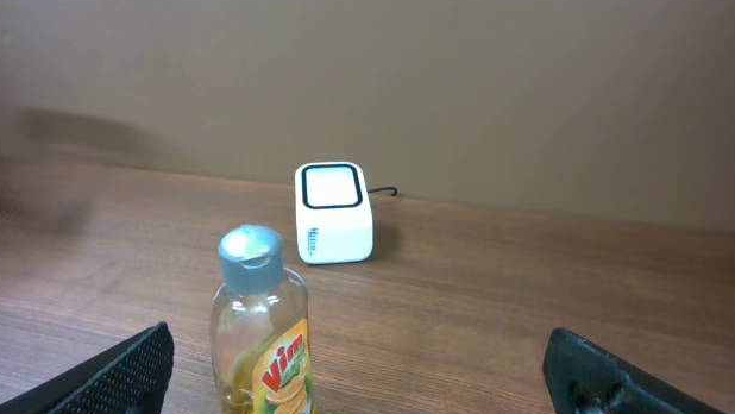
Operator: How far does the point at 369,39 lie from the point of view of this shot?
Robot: 555 mm.
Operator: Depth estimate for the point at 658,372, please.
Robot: 327 mm.
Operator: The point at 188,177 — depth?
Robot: 713 mm.
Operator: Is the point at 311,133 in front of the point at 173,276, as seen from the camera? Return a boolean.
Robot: False
